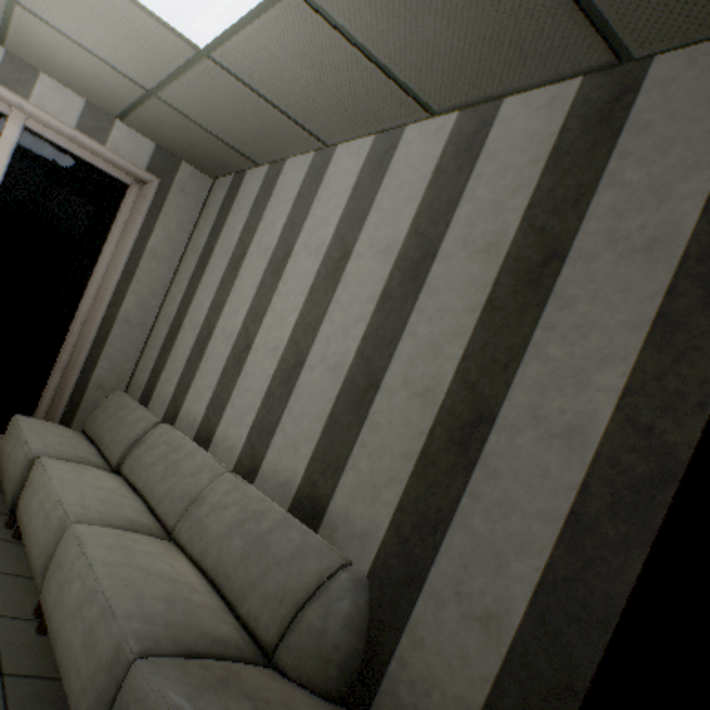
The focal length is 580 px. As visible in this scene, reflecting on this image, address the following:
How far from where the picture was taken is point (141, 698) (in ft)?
5.79

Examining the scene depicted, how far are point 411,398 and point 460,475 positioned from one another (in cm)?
46

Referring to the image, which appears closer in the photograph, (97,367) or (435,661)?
(435,661)

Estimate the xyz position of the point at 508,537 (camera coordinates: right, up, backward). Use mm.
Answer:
(501, -626, -2026)

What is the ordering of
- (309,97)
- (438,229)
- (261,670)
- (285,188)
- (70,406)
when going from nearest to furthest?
(261,670), (438,229), (309,97), (285,188), (70,406)

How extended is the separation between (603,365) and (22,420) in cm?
436

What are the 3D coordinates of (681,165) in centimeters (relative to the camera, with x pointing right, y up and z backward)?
(104, 60, -217)

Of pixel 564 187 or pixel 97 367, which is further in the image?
pixel 97 367

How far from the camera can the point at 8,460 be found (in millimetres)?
4147

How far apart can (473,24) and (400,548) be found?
210cm

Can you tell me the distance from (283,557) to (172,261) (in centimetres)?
374

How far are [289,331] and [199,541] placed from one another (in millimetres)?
1349

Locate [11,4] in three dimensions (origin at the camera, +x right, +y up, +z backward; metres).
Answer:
(-2.26, 2.29, -3.74)

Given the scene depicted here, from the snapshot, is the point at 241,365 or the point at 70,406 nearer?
the point at 241,365

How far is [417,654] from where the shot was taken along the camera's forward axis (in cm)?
207

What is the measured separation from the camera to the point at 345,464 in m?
2.74

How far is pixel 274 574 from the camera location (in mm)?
2506

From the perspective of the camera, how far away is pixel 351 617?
88.6 inches

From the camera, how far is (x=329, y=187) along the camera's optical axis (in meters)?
3.88

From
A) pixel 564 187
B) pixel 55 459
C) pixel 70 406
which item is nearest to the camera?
pixel 564 187

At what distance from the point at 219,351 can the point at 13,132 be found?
2.65 meters

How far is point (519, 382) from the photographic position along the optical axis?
2254 millimetres

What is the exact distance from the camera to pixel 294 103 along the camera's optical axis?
3.65 m
